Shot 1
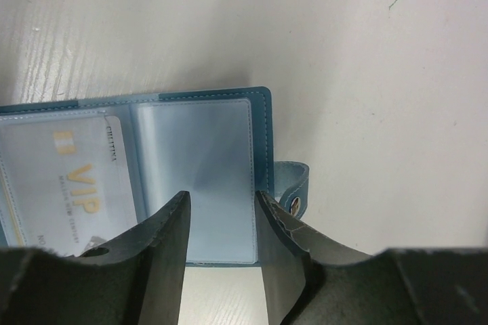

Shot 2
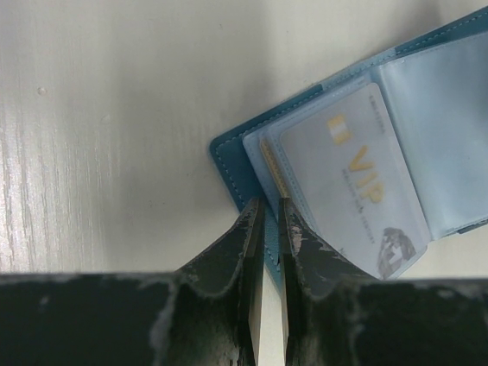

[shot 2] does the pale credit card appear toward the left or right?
right

